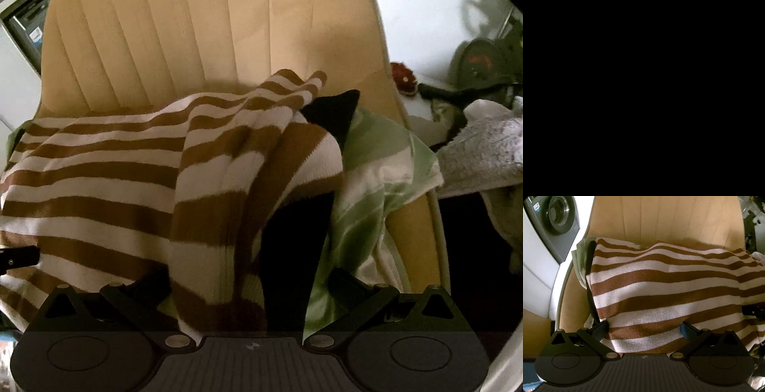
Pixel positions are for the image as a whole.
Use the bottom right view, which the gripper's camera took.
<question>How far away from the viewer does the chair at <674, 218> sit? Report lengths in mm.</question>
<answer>about 227 mm</answer>
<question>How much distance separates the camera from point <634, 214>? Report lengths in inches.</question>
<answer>about 8.6 in</answer>
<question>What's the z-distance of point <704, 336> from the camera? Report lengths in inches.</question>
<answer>about 3.0 in</answer>
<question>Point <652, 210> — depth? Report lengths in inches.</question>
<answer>about 8.4 in</answer>
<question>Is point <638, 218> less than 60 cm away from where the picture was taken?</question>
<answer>yes</answer>
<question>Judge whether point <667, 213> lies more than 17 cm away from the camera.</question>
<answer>yes</answer>
